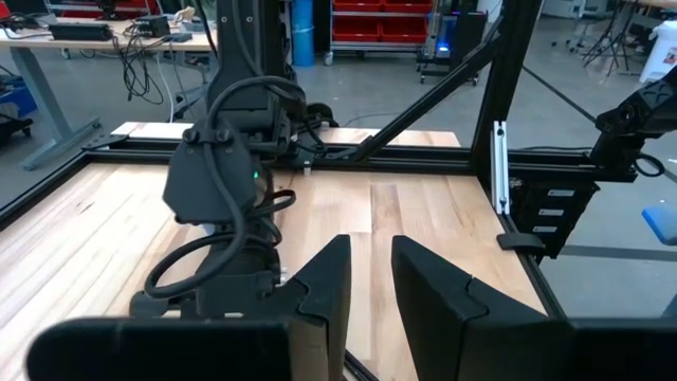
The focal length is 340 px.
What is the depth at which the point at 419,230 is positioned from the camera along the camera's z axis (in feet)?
1.636

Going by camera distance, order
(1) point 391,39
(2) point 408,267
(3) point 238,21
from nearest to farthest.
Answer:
(2) point 408,267 < (3) point 238,21 < (1) point 391,39

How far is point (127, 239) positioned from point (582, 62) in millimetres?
5545

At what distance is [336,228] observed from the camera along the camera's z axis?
1.633 feet

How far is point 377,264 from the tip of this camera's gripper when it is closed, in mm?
342

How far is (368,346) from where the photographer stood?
0.348 m

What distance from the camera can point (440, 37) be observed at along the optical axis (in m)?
3.679

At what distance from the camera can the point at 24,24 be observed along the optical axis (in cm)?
188.9

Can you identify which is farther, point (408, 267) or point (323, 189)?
point (323, 189)

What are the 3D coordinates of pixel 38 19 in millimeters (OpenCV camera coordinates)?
(-1734, -995, 1945)

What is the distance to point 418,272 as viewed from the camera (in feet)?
0.258

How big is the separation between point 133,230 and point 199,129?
32.6 centimetres

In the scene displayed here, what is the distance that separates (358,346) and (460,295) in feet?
1.027

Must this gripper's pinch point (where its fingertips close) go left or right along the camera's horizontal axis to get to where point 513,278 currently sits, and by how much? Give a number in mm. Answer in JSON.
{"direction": "right", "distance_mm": 205}

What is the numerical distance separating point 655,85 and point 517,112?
276.9cm

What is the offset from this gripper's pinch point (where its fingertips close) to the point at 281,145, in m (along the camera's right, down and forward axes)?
(-0.064, -0.062, 0.200)

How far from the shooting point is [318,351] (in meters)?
0.054

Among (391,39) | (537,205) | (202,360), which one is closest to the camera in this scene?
(202,360)

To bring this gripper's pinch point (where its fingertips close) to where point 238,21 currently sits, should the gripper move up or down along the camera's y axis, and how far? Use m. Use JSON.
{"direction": "up", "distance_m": 0.172}

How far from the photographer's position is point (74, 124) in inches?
104.61

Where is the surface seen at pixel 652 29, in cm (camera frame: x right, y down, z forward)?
(357.5, -188.8, 390.6)

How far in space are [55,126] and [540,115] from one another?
3.756 metres

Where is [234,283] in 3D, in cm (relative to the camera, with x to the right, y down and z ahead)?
(-7.9, 6.6, 25.1)

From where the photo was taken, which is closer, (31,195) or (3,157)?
(31,195)

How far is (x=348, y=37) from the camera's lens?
405.7 cm

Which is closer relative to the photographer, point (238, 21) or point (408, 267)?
point (408, 267)

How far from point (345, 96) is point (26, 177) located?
2.421m
